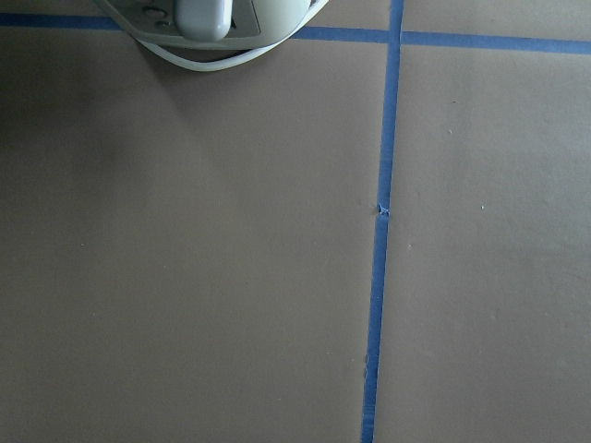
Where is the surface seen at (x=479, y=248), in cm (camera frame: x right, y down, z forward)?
(14.4, 1.9, 33.7)

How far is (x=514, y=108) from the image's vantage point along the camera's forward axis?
330 millimetres

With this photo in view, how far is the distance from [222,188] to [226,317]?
10.3 cm

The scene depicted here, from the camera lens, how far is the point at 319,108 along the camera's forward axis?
1.092ft

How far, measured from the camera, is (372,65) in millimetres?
330

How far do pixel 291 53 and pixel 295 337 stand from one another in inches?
8.74

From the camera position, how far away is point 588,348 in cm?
33.9

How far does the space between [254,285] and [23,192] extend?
0.198 m

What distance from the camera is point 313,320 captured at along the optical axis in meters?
0.342

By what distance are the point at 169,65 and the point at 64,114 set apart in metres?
0.092

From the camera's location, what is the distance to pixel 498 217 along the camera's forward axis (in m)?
0.335

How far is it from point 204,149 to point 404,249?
17.5 centimetres

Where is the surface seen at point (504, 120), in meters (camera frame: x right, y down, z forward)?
(0.161, -0.080, 0.331)

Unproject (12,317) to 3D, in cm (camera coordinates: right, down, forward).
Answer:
(-22.9, 7.5, 34.6)

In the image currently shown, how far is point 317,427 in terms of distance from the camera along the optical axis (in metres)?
0.347

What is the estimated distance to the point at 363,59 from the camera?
13.00 inches

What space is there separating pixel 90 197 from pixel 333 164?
0.635 ft

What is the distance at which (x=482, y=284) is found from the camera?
13.32 inches
